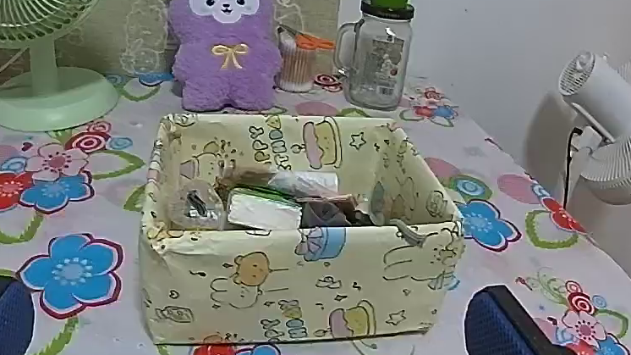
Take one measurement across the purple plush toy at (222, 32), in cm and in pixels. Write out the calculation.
Physical size ≈ 12.3 cm
Opposite edges: (177, 36), (273, 29)
Size in the image = √((273 - 177)² + (36 - 29)²) = 96 px
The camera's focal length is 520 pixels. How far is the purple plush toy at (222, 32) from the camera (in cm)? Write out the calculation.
Depth = focal length × physical size / size in the image = 520 × 12.3 / 96 = 66.6 cm
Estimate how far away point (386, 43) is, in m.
0.66
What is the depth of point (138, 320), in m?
0.34
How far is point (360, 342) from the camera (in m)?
0.33
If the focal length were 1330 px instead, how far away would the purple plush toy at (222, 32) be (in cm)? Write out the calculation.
Depth = focal length × physical size / size in the image = 1330 × 12.3 / 96 = 170.4 cm
